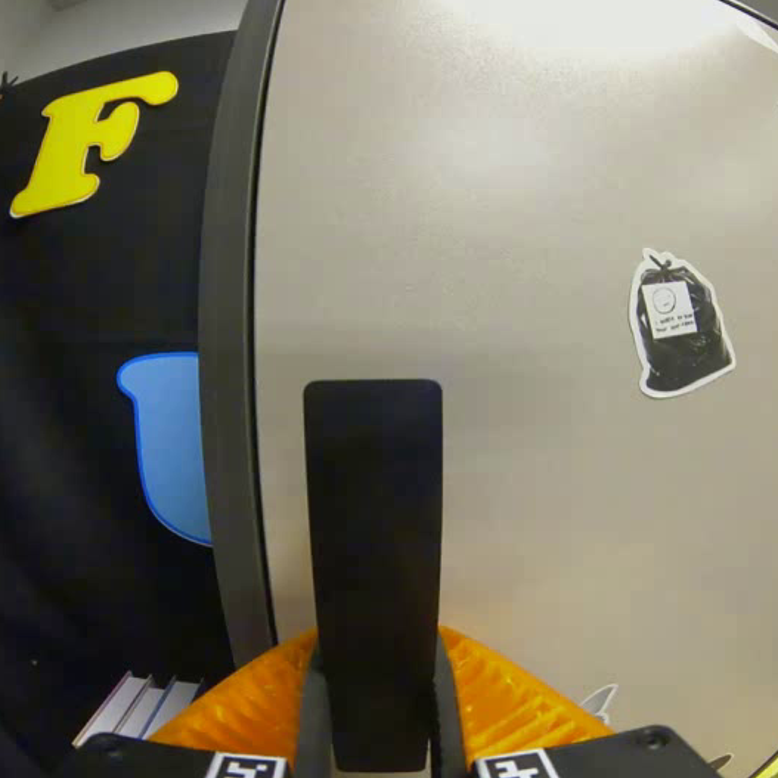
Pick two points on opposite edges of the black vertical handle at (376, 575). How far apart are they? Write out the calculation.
True size ≈ 2.7 cm
Edge pixels: (313, 575), (439, 575)
Size in the image = 439 - 313 = 126 px
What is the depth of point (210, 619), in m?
0.63
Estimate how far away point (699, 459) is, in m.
0.13
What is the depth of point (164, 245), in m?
0.56
